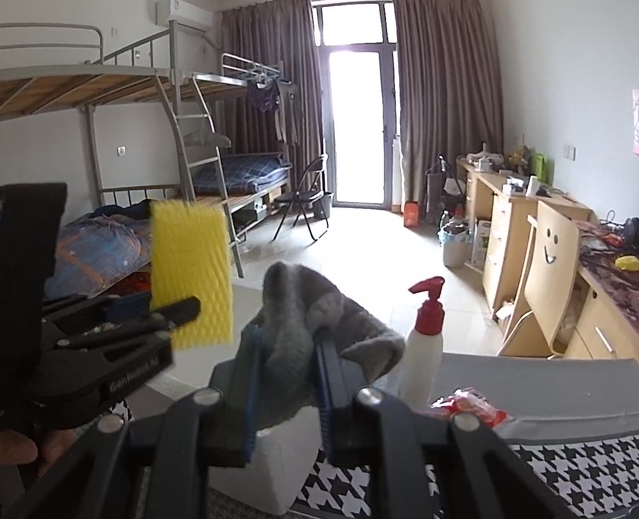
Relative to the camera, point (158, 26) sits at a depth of 234.6 centimetres.
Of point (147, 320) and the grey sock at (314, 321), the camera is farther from point (147, 320).
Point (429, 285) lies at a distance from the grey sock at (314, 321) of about 18.1 centimetres.
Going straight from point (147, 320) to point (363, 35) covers 405.3 centimetres.
